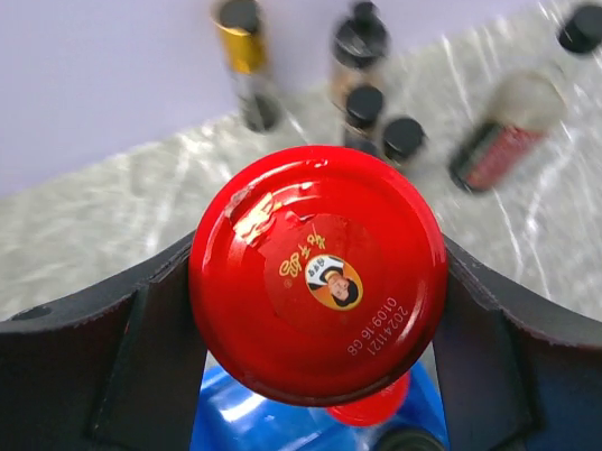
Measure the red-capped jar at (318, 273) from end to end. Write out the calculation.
Actual size ≈ 6.5 cm
Opposite edges: (318, 146), (318, 405)
Size in pixels = 405 - 146 = 259 px
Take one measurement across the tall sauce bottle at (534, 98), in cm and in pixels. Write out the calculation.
Actual size ≈ 5.6 cm
Opposite edges: (510, 75), (558, 122)
Size in pixels = sqrt((558 - 510)^2 + (122 - 75)^2) = 67 px
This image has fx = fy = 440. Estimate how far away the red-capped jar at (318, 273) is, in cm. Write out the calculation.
Distance = focal length * actual size / size in pixels = 440 * 6.5 / 259 = 11.0 cm
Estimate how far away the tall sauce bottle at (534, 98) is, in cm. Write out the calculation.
Distance = focal length * actual size / size in pixels = 440 * 5.6 / 67 = 36.8 cm
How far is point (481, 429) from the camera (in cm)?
8.8
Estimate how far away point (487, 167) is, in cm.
44.0
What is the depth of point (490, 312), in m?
0.082
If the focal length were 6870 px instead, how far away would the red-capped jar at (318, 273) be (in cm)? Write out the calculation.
Distance = focal length * actual size / size in pixels = 6870 * 6.5 / 259 = 172.4 cm
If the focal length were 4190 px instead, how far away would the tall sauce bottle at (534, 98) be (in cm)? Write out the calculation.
Distance = focal length * actual size / size in pixels = 4190 * 5.6 / 67 = 350.2 cm
